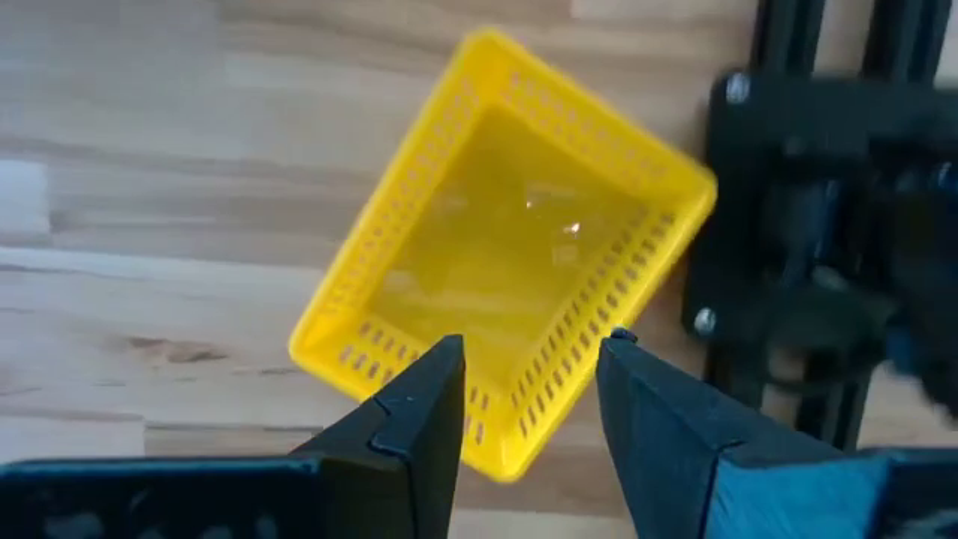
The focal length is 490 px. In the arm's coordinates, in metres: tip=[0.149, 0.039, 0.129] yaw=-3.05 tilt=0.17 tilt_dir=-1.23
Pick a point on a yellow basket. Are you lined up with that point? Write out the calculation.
Yellow basket: pixel (536, 210)
Going straight down, the gripper lands at: (522, 253)
Offset right in the image ≈ 0.007 m
Offset up in the image ≈ 0.021 m
Image right, in the arm's axes = (cos(yaw), sin(yaw)) = (cos(-3.05), sin(-3.05)) = (-0.996, -0.091)
Image up, in the arm's axes = (-sin(yaw), cos(yaw)) = (0.091, -0.996)
Move = offset right · image right + offset up · image up = 0.007 · (-0.996, -0.091) + 0.021 · (0.091, -0.996) = (-0.005, -0.022) m
Goal = tip + move = (0.149, 0.039) + (-0.005, -0.022) = (0.144, 0.017) m
Length of the move = √((-0.005)² + (-0.022)²) = 0.023 m
Lined up (within 0.02 m)? 0.023 ≥ 0.02, so no
